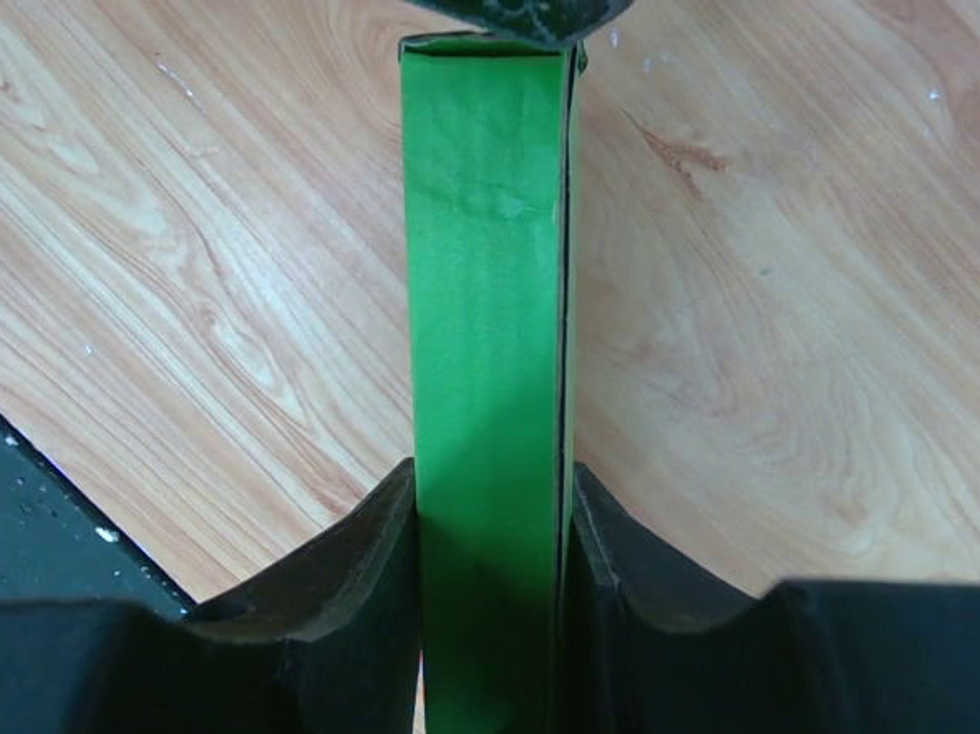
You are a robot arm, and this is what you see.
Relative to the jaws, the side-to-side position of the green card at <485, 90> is 5 millimeters right.
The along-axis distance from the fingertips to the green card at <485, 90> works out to 12 millimeters.
